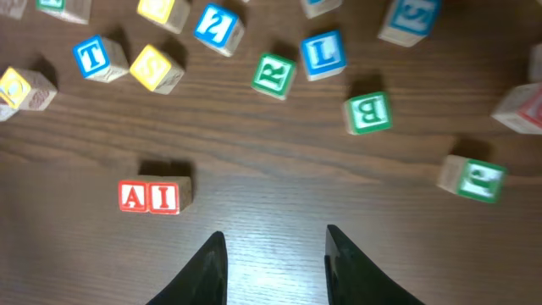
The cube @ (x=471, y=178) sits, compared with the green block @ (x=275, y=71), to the right in the photo.
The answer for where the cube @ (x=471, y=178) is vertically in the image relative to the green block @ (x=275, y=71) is down.
